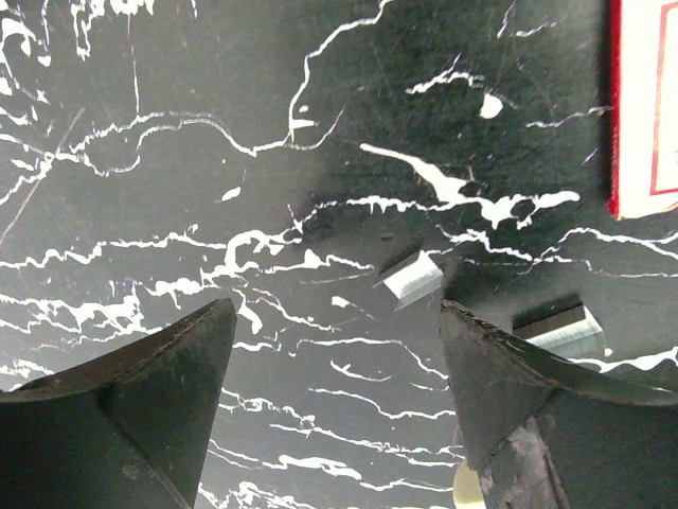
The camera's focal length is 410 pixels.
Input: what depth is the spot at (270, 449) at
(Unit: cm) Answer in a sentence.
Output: Seen from the camera, the spot at (270, 449) lies at a depth of 24.8 centimeters.
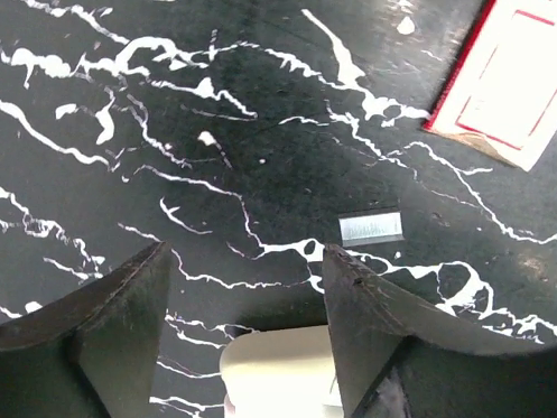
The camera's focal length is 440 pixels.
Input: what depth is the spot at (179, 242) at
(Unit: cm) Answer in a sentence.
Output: Seen from the camera, the spot at (179, 242) lies at a depth of 20.4 centimeters.
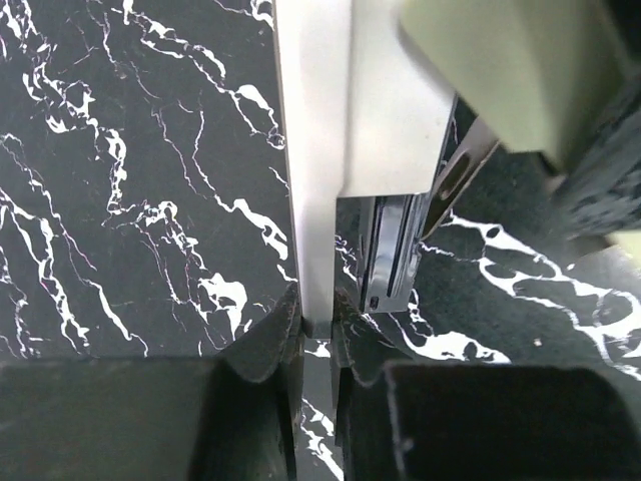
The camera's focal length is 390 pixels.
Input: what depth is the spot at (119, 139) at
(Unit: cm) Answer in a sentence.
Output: Seen from the camera, the spot at (119, 139) lies at a depth of 29.7 centimeters.
